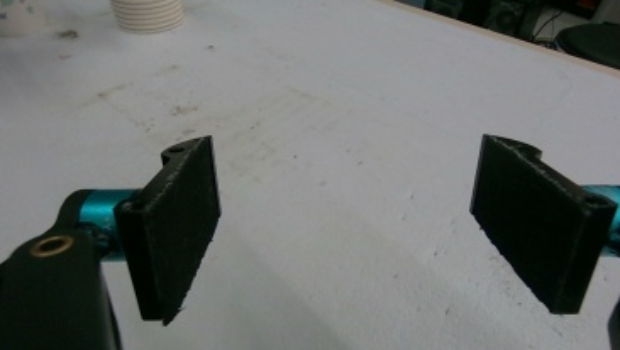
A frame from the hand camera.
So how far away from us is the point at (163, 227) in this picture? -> 3.1 inches.
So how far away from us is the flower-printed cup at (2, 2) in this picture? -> 14.6 inches.
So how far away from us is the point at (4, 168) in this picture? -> 9.5 inches.
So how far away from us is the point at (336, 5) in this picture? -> 18.7 inches.
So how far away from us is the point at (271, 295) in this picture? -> 7.0 inches.
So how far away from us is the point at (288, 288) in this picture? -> 7.1 inches.
